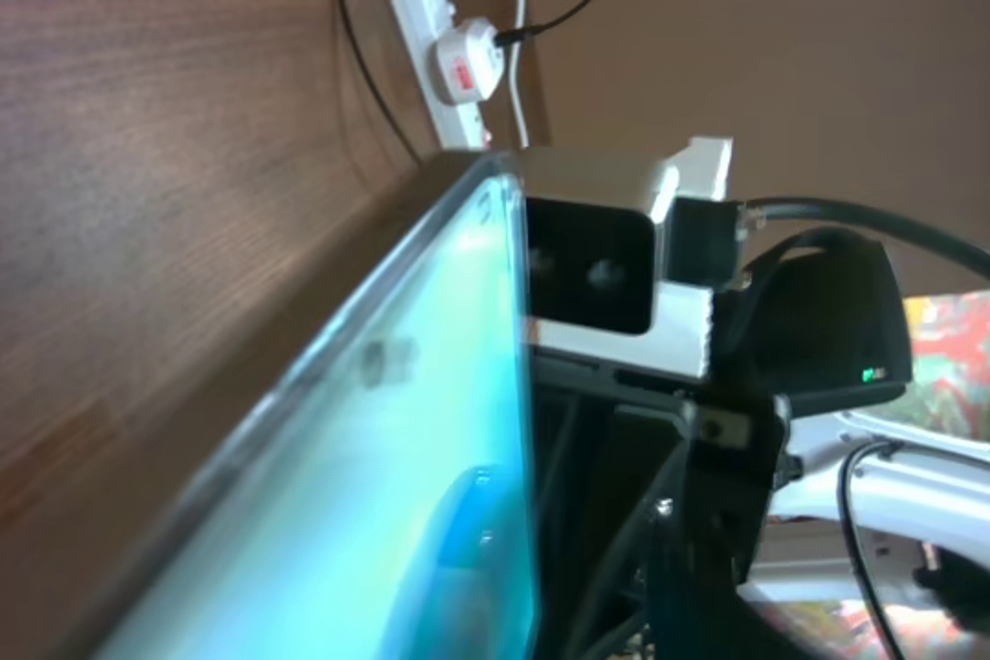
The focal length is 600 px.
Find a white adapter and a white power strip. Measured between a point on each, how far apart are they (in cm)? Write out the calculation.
White adapter: pixel (472, 63), depth ≈ 42.1 cm
White power strip: pixel (462, 121), depth ≈ 47.0 cm
Difference across the image ≈ 2.7 cm
Depth difference = 47.0 − 42.1 = 4.9 cm
Distance = √(difference across the image² + depth difference²) = √(2.7² + 4.9²) = 5.6 cm
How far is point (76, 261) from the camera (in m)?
0.19
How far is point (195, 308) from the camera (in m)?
0.24
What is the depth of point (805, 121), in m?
0.80
